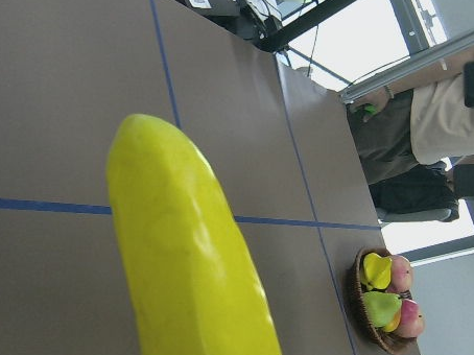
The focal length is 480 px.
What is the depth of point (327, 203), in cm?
100.3
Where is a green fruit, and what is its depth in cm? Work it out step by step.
Pixel: (381, 305)
Endpoints: (379, 291), (389, 322)
Size in the image = sqrt((389 - 379)^2 + (322 - 291)^2) = 33 px
Actual size: about 6.2 cm
Depth = focal length * actual size / size in the image = 480 * 6.2 / 33 = 90.2 cm
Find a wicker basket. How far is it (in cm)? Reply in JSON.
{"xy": [393, 344], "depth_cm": 99.4}
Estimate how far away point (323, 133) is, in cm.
109.7
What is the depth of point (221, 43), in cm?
87.1
